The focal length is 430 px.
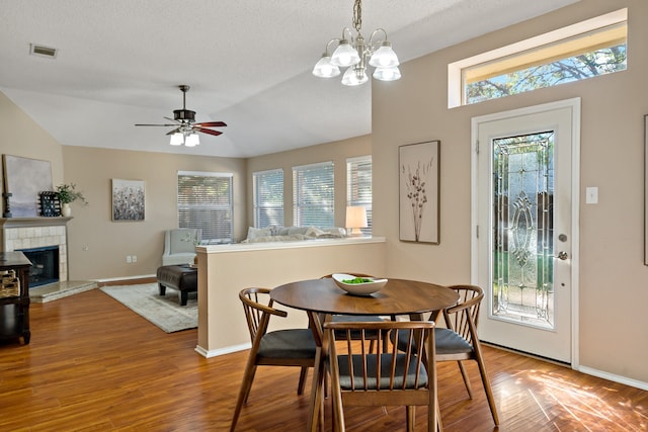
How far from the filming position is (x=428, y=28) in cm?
375

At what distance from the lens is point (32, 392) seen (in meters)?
2.94

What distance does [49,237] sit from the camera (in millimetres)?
6664

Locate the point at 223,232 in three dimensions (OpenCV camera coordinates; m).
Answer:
(-2.12, 0.34, 9.15)

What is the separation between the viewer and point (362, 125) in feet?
20.9

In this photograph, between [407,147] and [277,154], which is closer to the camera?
[407,147]

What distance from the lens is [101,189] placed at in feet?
24.7

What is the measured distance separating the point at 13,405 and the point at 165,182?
19.4 feet

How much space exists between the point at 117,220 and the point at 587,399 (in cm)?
736

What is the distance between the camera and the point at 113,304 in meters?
5.71

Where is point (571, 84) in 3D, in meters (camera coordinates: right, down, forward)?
(1.82, -0.97, 3.19)

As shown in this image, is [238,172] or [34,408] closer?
[34,408]

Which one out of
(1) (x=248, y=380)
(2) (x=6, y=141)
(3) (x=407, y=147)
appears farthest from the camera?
(2) (x=6, y=141)

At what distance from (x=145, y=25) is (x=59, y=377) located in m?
2.89

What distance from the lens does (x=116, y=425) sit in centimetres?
247

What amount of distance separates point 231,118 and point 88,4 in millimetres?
4138

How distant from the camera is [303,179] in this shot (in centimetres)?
797

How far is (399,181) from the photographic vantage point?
14.6 ft

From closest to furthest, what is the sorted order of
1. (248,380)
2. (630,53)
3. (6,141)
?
1. (248,380)
2. (630,53)
3. (6,141)

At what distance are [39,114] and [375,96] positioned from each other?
507cm

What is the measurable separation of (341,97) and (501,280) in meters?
3.23

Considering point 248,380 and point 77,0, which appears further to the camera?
point 77,0

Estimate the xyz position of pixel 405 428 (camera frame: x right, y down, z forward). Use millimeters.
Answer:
(452, 1178, 2404)
